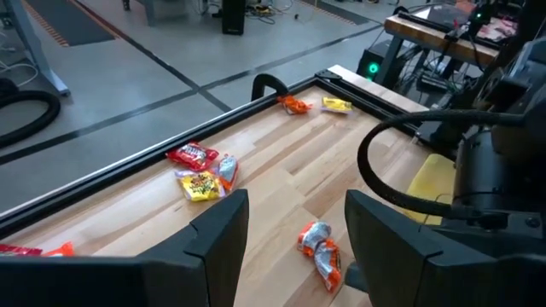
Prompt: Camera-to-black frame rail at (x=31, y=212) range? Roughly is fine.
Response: 377 millimetres.

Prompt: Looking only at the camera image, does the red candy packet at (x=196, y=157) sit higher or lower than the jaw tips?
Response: Higher.

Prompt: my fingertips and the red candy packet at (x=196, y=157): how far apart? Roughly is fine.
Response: 412 millimetres.

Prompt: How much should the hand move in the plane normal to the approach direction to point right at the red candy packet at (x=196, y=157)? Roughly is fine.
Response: 151 millimetres to the left; 115 millimetres down.

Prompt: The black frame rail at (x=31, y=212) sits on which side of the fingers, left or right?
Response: Left.

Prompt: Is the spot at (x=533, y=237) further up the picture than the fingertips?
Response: No.

